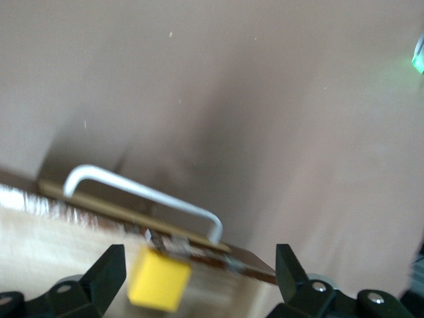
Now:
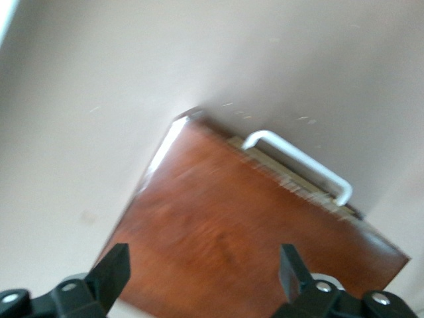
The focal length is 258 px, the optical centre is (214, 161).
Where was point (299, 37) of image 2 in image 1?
[114, 121]
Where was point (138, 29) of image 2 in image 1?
out of view
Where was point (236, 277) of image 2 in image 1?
out of view
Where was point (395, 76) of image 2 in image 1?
[230, 149]
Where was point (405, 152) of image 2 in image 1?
[259, 222]
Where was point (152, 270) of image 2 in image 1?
out of view
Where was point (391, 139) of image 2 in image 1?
[242, 212]
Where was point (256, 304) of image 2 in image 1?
out of view
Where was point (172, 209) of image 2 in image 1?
out of view
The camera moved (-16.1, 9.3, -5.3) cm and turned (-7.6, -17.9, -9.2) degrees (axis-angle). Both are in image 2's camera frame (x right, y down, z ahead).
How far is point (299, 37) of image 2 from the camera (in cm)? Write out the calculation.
Same point in image 1: (114, 121)
Lens distortion: small
Without the rotation = (114, 121) rotated by (7.6, 17.9, 9.2) degrees = (207, 80)
Parallax in x = 207 - 299 = -92 px
Pixels from centre = 207 - 214 = -7 px
Depth = (focal length * move right - pixels from centre * move ahead) / parallax = (258 * (-16.1) - (-7) * (-5.3)) / (-92) = (-4153.8 - 37.1) / (-92) = -4190.9 / (-92) = 45.6 cm
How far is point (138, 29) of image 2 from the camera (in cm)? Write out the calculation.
Same point in image 1: out of view, so can't triangulate
Depth ≈ 44.9 cm
